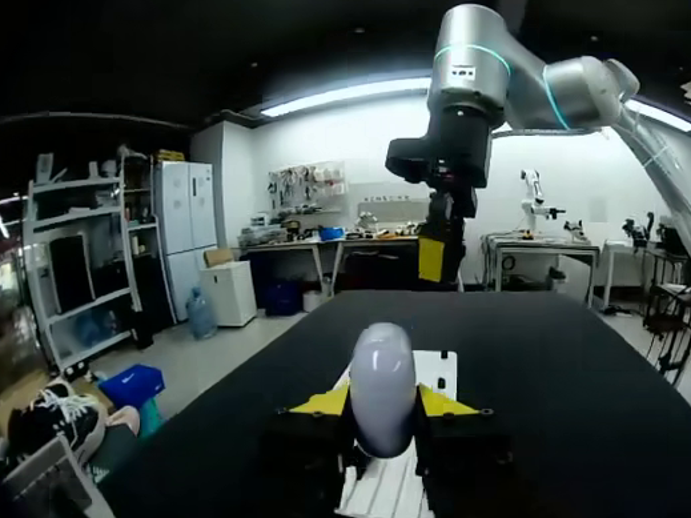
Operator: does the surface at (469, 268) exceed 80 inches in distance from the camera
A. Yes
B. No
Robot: A. Yes
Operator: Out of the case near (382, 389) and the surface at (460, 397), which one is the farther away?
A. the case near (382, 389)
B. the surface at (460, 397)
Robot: B. the surface at (460, 397)
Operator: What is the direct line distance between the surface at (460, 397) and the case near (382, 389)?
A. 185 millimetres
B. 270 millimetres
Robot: B. 270 millimetres
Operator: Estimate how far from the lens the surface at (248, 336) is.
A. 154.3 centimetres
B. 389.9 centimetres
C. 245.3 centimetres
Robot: C. 245.3 centimetres
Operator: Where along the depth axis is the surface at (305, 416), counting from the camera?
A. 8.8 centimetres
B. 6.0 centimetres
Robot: A. 8.8 centimetres
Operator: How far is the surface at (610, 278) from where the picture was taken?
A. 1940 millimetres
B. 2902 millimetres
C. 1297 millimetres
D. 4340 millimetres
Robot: A. 1940 millimetres
